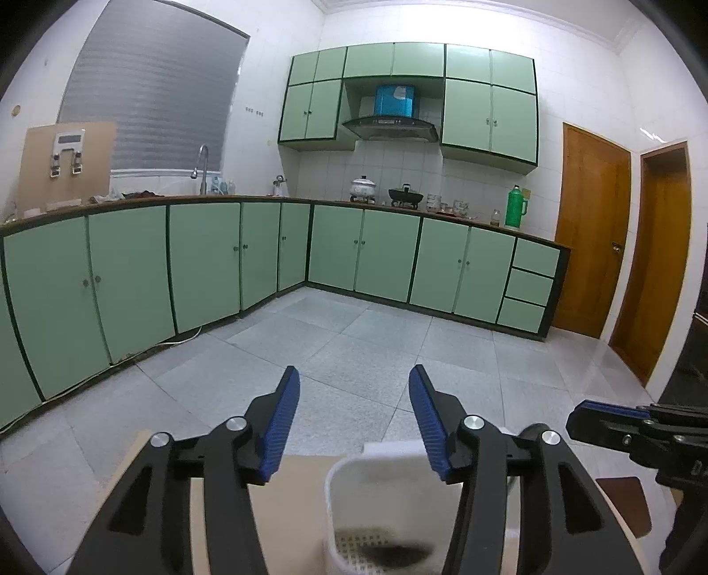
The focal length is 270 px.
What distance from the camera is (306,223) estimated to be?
2200mm

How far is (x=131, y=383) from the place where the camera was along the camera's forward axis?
34.08 inches

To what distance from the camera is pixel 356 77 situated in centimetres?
178.4

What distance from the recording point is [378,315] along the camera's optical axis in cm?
198.1

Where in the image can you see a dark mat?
[624, 496]

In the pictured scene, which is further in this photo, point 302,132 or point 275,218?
point 302,132

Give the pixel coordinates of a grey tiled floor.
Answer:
(354, 336)

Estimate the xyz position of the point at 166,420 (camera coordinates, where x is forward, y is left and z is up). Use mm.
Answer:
(763, 699, -447)

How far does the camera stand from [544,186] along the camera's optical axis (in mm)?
1828

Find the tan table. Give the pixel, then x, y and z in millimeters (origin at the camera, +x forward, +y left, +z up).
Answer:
[301, 496], at (204, 49, -184)

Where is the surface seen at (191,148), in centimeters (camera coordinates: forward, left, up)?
(145.7, 115.5, 108.7)

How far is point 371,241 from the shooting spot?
2.095 meters

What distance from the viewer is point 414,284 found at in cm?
205.8

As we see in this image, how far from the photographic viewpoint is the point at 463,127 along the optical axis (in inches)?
64.15

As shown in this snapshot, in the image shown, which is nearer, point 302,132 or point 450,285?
point 450,285

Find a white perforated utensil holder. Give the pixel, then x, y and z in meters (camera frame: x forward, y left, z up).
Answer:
[376, 509], at (0.127, -0.014, -0.125)

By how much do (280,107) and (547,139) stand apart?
8.398ft

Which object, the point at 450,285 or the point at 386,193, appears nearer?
the point at 450,285

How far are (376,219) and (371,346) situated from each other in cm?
101.7

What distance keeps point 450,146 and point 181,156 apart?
197.4cm

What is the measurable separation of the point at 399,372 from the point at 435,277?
935 mm
